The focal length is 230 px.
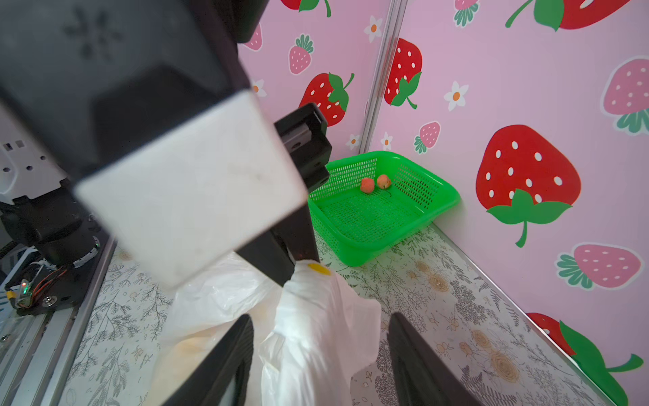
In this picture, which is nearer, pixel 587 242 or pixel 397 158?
pixel 587 242

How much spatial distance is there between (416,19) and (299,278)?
2.538ft

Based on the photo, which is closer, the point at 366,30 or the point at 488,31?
the point at 488,31

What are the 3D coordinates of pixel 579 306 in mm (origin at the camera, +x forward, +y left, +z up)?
(386, -441, -174)

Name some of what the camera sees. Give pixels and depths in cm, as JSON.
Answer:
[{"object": "green perforated basket", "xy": [438, 196], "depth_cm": 59.9}]

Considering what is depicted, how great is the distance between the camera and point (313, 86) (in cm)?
71.0

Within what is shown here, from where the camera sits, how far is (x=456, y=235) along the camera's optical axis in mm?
583

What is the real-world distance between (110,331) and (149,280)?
0.080 m

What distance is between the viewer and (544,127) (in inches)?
16.10

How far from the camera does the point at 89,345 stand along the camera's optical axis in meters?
0.313

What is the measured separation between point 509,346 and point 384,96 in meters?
0.693

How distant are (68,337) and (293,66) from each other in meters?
0.694

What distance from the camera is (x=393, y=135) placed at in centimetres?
76.1

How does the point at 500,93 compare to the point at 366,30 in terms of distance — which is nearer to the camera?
the point at 500,93

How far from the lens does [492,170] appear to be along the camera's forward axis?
0.494 m

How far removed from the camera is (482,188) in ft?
1.696

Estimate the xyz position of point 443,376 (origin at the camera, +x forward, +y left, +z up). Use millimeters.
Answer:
(62, -33, -46)

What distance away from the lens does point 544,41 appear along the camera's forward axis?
397 millimetres
